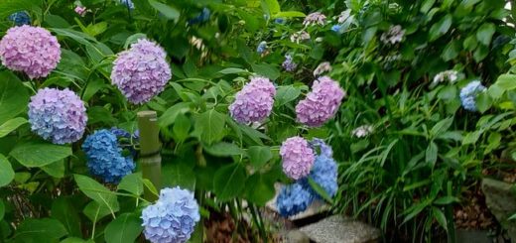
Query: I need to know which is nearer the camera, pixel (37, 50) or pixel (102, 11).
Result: pixel (37, 50)
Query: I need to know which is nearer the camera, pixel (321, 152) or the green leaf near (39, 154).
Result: the green leaf near (39, 154)
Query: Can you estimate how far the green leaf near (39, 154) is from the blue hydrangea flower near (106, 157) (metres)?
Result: 0.22 meters
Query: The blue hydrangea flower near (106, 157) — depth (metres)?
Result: 2.60 meters
